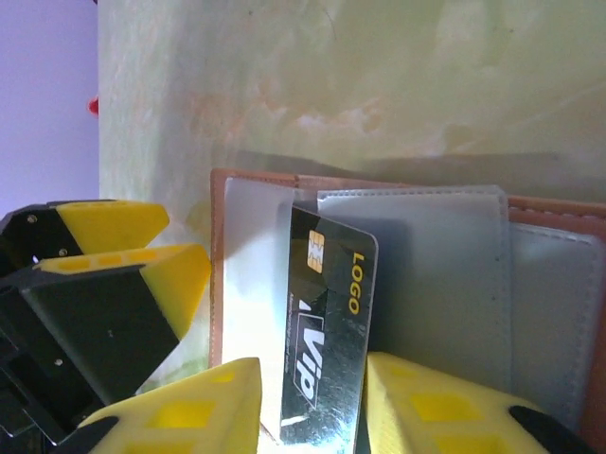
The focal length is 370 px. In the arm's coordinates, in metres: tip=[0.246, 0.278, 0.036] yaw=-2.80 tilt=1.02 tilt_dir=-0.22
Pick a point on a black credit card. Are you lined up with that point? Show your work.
Black credit card: at (333, 255)
Where the gripper would land if it went straight down: (350, 361)
Gap right in the picture ≈ -0.005 m
Gap up in the picture ≈ 0.028 m
Picture right, in the arm's axes = (cos(yaw), sin(yaw)) = (cos(-2.80), sin(-2.80)) = (-0.942, -0.335)
Picture up, in the arm's axes = (-sin(yaw), cos(yaw)) = (0.335, -0.942)
Move = gap right × picture right + gap up × picture up = -0.005 × (-0.942, -0.335) + 0.028 × (0.335, -0.942) = (0.014, -0.025) m
Goal = tip + move = (0.246, 0.278) + (0.014, -0.025) = (0.260, 0.253) m
Distance to move = √(0.014² + (-0.025)²) = 0.029 m
Lined up (within 0.02 m)? 0.029 ≥ 0.02, so no
